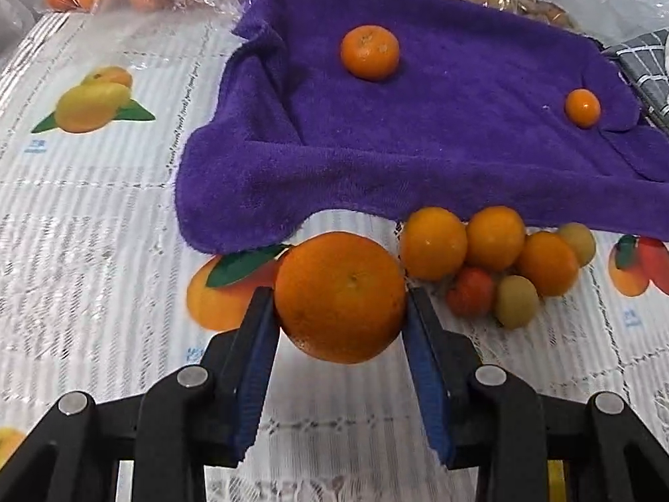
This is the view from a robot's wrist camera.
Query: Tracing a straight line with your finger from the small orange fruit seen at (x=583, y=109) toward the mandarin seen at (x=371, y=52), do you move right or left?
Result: left
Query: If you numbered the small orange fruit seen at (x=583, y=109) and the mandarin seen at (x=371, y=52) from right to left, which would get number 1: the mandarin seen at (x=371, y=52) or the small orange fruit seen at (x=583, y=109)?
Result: the small orange fruit
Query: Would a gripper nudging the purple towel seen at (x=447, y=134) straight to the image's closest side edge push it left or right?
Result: right
